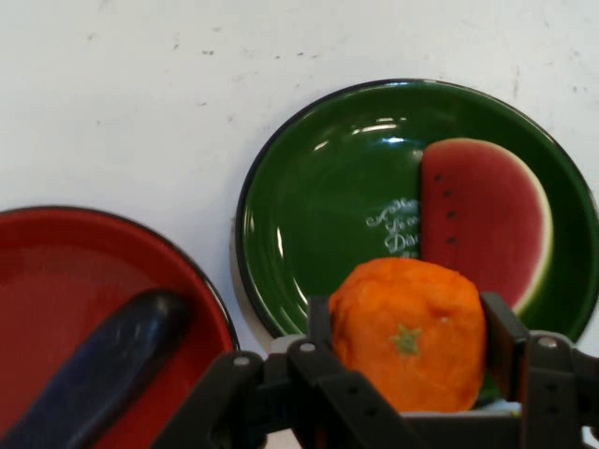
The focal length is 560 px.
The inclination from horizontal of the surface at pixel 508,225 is 39 degrees.
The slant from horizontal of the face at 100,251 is 44 degrees.
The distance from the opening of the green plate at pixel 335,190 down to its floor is 0.03 m.
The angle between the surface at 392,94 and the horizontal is 52 degrees.
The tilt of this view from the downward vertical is 25 degrees.
